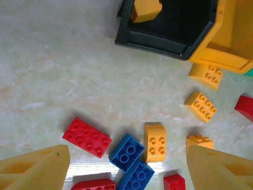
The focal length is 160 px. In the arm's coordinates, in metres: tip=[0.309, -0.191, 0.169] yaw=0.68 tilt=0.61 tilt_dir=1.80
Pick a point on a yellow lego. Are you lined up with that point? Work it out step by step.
Yellow lego: pixel (155, 142)
Going straight down, the gripper lands at: (100, 116)
Gap right in the picture ≈ 0.084 m
Gap up in the picture ≈ -0.041 m
Picture right, in the arm's axes = (cos(yaw), sin(yaw)) = (cos(0.68), sin(0.68)) = (0.778, 0.629)
Picture up, in the arm's axes = (-sin(yaw), cos(yaw)) = (-0.629, 0.778)
Move = gap right · picture right + gap up · picture up = 0.084 · (0.778, 0.629) + (-0.041) · (-0.629, 0.778) = (0.091, 0.021) m
New position = tip + move = (0.309, -0.191) + (0.091, 0.021) = (0.400, -0.170) m
Distance to move = √(0.091² + 0.021²) = 0.093 m
Lined up (within 0.02 m)? 0.093 ≥ 0.02, so no
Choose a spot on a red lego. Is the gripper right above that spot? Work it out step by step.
Red lego: pixel (87, 136)
Going straight down, the gripper lands at: (100, 116)
Gap right in the picture ≈ -0.020 m
Gap up in the picture ≈ -0.028 m
Picture right, in the arm's axes = (cos(yaw), sin(yaw)) = (cos(0.68), sin(0.68)) = (0.778, 0.629)
Picture up, in the arm's axes = (-sin(yaw), cos(yaw)) = (-0.629, 0.778)
Move = gap right · picture right + gap up · picture up = -0.020 · (0.778, 0.629) + (-0.028) · (-0.629, 0.778) = (0.002, -0.034) m
New position = tip + move = (0.309, -0.191) + (0.002, -0.034) = (0.311, -0.225) m
Distance to move = √(0.002² + (-0.034)²) = 0.034 m
Lined up (within 0.02 m)? 0.034 ≥ 0.02, so no
